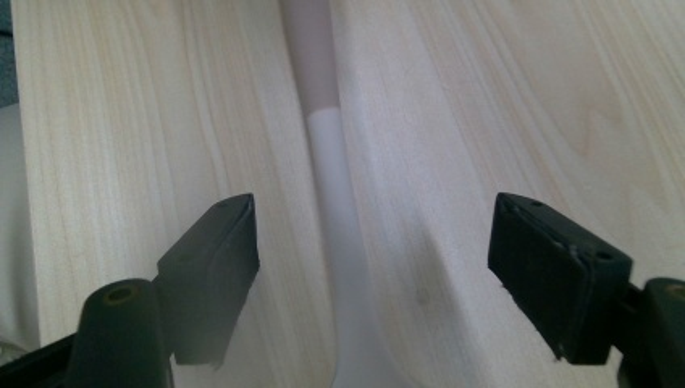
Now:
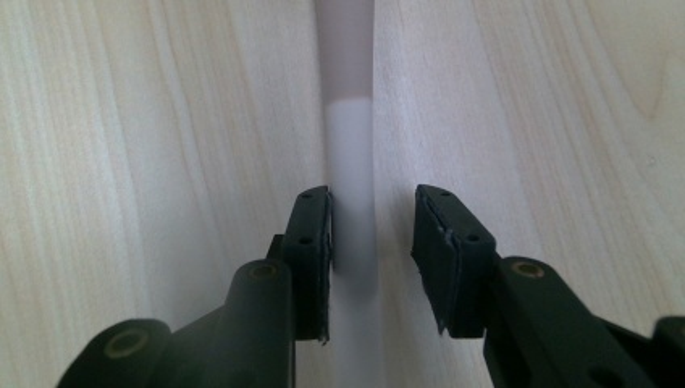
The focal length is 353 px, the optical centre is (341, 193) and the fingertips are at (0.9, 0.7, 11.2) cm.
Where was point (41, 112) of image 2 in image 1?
[109, 163]
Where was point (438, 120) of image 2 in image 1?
[418, 163]
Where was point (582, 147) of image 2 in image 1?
[533, 179]
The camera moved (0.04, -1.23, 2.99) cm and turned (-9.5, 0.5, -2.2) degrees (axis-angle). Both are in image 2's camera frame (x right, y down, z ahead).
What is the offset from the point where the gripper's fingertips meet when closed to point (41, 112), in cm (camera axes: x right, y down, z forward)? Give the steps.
Same point in image 1: (109, 163)
Lens distortion: small
Corrected for the turn = (109, 163) rotated by (9.5, -0.5, 2.2) degrees = (100, 93)
Disparity in x = 100 − 41 = 59 px
Pixels from centre = 100 − 341 = -241 px
Depth = (focal length × move right − pixels from centre × move ahead) ÷ disparity = (353 × 0.04 − (-241) × 2.99) ÷ 59 = (14.12 − (-720.59)) ÷ 59 = 734.71 ÷ 59 = 12.5 cm
Right of the camera ≈ -10.8 cm
Down from the camera ≈ -2.9 cm
Offset = (right, down, depth) − fingertips = (-10.8, -2.9, 12.5) − (0.9, 0.7, 11.2) = (-11.7, -3.6, 1.3) cm
Between the fingers? no
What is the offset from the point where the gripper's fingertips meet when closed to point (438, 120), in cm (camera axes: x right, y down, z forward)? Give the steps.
Same point in image 1: (418, 163)
Lens distortion: small
Corrected for the turn = (418, 163) rotated by (9.5, -0.5, 2.2) degrees = (419, 106)
Disparity in x = 419 − 438 = -19 px
Pixels from centre = 419 − 341 = 78 px
Depth = (focal length × move right − pixels from centre × move ahead) ÷ disparity = (353 × 0.04 − 78 × 2.99) ÷ (-19) = (14.12 − 233.22) ÷ (-19) = -219.1 ÷ (-19) = 11.5 cm
Right of the camera = (x − centre x) × depth ÷ focal length = (438 − 341) × 11.5 ÷ 353 = 3.2 cm
Down from the camera = (y − centre y) × depth ÷ focal length = (120 − 193) × 11.5 ÷ 353 = -2.4 cm
Offset = (right, down, depth) − fingertips = (3.2, -2.4, 11.5) − (0.9, 0.7, 11.2) = (2.3, -3.1, 0.3) cm
Between the fingers? no
